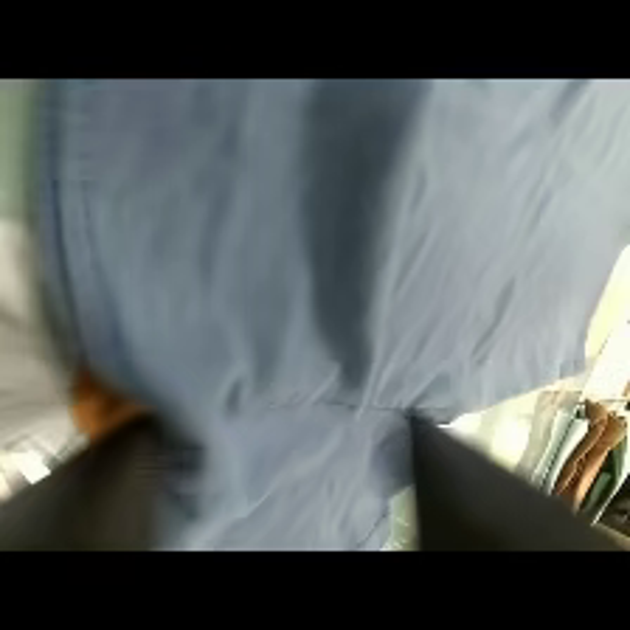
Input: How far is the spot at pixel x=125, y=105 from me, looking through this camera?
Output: Its depth is about 14.4 centimetres.
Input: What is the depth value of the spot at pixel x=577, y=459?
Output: Depth: 94.4 centimetres.
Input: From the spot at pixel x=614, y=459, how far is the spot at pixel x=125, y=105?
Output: ~100.6 centimetres
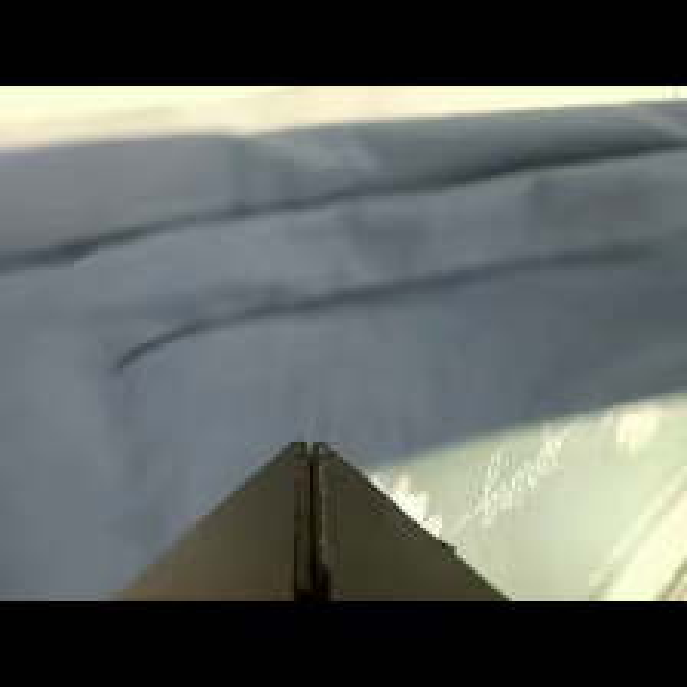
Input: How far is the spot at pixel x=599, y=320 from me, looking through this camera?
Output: Its depth is about 54.9 centimetres.
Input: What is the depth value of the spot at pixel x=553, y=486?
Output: Depth: 49.5 centimetres.
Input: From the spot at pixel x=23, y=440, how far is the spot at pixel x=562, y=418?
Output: ~36.7 centimetres
